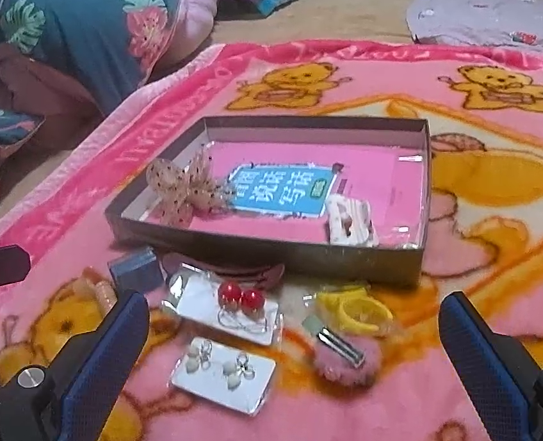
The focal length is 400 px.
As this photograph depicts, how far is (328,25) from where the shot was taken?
41.50 inches

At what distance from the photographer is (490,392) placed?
0.077m

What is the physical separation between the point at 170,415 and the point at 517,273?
0.932 ft

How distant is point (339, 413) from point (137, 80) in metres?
0.669

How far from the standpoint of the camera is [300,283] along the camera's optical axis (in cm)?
31.5

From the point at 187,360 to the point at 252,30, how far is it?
45.05 inches

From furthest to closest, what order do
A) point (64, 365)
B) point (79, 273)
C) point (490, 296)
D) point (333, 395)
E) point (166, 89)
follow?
point (166, 89) → point (79, 273) → point (490, 296) → point (333, 395) → point (64, 365)

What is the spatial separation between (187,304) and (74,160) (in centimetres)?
42.7

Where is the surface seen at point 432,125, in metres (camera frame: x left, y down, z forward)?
(-0.218, -0.128, 0.490)

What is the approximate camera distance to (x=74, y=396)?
0.239 ft

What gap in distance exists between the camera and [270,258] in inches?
12.47

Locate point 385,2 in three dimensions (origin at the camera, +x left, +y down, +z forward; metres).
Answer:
(-0.420, -0.806, 1.255)

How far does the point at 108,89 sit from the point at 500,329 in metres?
0.677

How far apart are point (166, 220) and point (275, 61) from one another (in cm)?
53.0

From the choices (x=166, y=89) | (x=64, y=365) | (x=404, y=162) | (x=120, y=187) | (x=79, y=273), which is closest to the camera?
(x=64, y=365)

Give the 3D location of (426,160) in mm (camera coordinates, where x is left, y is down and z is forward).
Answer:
(-164, -61, 388)

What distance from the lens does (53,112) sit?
65.4 centimetres

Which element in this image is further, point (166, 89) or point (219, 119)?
point (166, 89)

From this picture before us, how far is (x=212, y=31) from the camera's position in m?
1.230

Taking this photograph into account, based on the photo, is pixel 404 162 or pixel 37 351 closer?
pixel 37 351

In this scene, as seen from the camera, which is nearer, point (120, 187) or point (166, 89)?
point (120, 187)

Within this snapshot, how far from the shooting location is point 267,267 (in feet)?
1.038

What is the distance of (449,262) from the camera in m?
0.305
